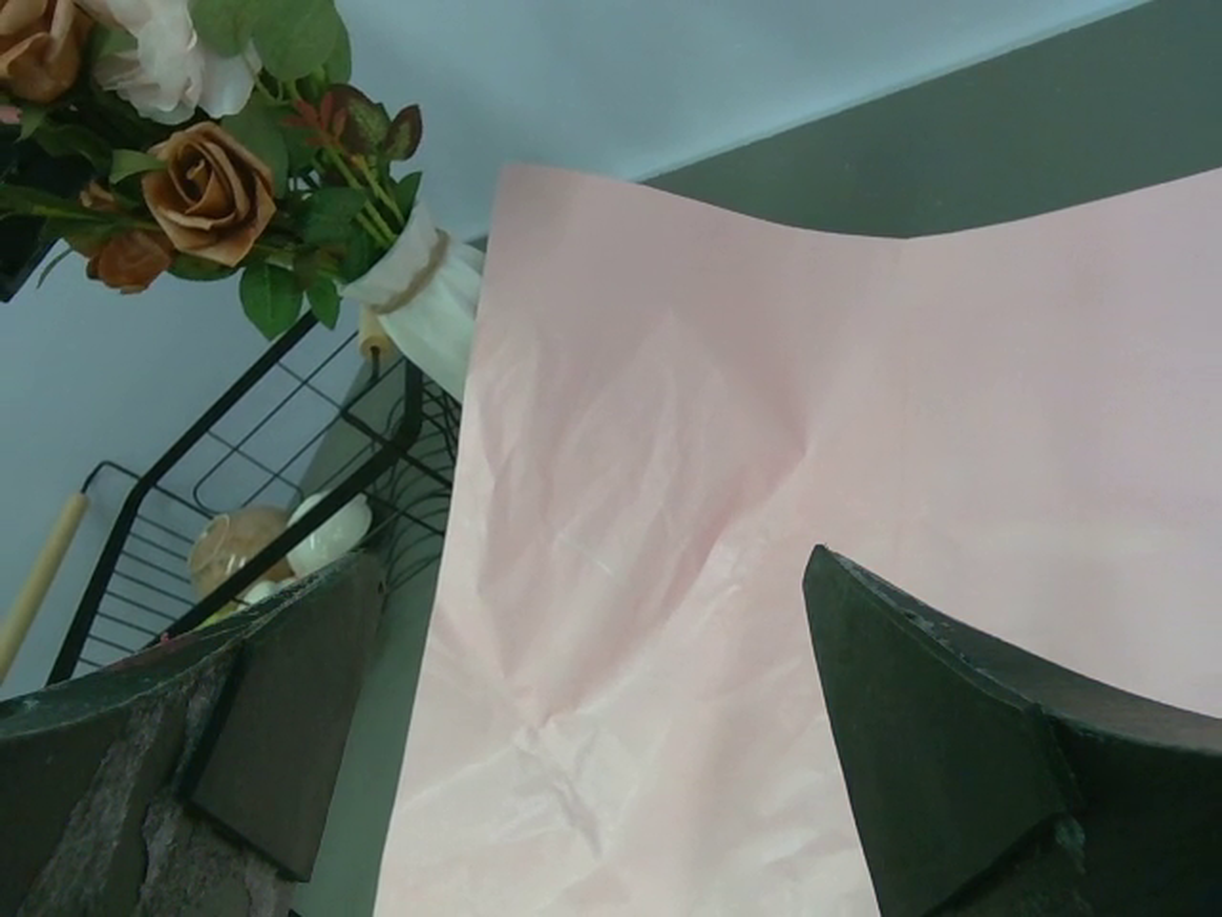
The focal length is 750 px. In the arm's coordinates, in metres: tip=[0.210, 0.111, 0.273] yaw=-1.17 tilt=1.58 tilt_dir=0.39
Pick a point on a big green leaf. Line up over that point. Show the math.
Big green leaf: at (270, 287)
Going straight down, the gripper lands at: (954, 844)
Error right in the picture ≈ -0.191 m
Error up in the picture ≈ 0.228 m
Picture right, in the arm's axes = (cos(yaw), sin(yaw)) = (cos(-1.17), sin(-1.17)) = (0.390, -0.921)
Picture up, in the arm's axes = (-sin(yaw), cos(yaw)) = (0.921, 0.390)
Move = error right * picture right + error up * picture up = -0.191 * (0.390, -0.921) + 0.228 * (0.921, 0.390) = (0.135, 0.265) m
New position = tip + move = (0.210, 0.111) + (0.135, 0.265) = (0.345, 0.376) m
Distance to move = sqrt(0.135^2 + 0.265^2) = 0.297 m
Lined up to begin with (within 0.02 m)? 0.297 >= 0.02, so no
